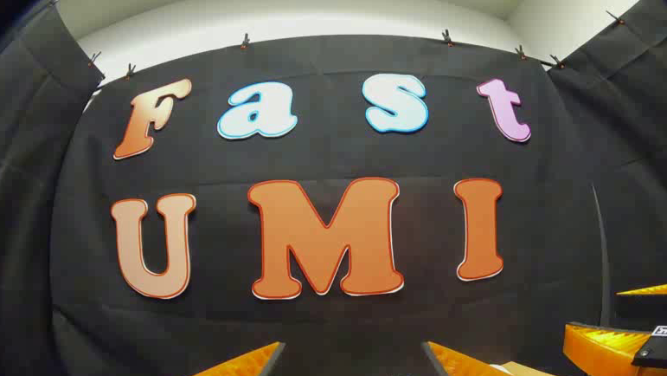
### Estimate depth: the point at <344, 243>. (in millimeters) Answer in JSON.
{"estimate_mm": 660}

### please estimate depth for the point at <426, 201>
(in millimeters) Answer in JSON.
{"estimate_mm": 697}

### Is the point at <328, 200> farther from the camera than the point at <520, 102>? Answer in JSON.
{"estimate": false}

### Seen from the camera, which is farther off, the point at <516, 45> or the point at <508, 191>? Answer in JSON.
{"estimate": "point at <516, 45>"}

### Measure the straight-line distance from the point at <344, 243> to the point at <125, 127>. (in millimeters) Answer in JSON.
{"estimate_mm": 901}

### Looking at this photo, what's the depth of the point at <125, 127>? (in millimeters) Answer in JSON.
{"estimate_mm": 777}

